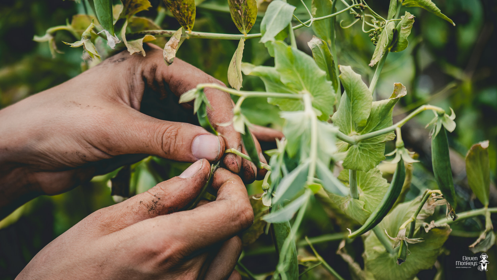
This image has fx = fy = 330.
Grasp planning: width of the green leaf at x=374, y=123, in cm? Just the number.
3.4
Checking: how far is the flat snow pea pod at x=443, y=167 from my camera right now, in cm? Just the number.
16.1
What is the real-world size of the green leaf at x=374, y=123 at its longest, in cm? Just the number.
5.3
How long is the flat snow pea pod at x=443, y=167 at its longest point, in cm? Just the number.
4.2
Tell me the distance between the flat snow pea pod at x=443, y=167 and the green leaf at x=374, y=123. (in cm) Just the number.
4.0
